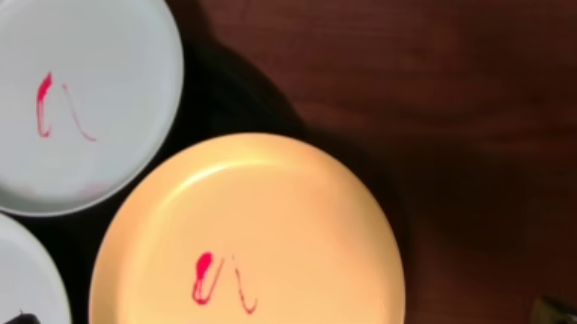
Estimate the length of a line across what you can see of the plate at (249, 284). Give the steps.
Physical span ≈ 18.1 cm
Edge pixels: (90, 289), (402, 286)
Span in pixels = √((402 - 90)² + (289 - 286)²) = 312 px
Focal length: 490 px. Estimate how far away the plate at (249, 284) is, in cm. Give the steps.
Depth = focal length × physical span / span in pixels = 490 × 18.1 / 312 = 28.4 cm
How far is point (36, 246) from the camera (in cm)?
30.3
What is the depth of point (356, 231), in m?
0.281
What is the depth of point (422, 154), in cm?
32.1
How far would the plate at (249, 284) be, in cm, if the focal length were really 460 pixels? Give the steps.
Depth = focal length × physical span / span in pixels = 460 × 18.1 / 312 = 26.7 cm
